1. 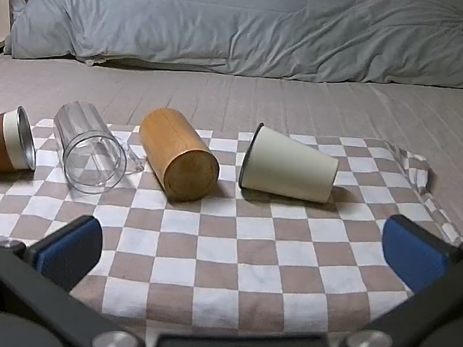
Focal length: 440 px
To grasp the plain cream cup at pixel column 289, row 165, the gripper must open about 7 cm.
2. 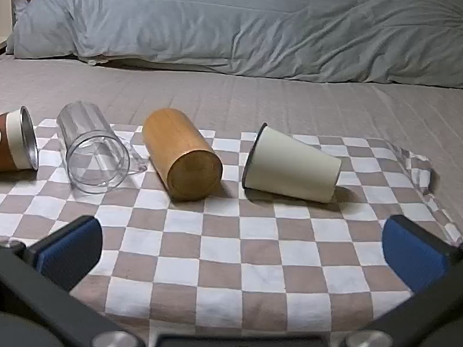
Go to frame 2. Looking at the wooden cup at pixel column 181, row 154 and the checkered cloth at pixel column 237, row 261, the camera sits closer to the checkered cloth.
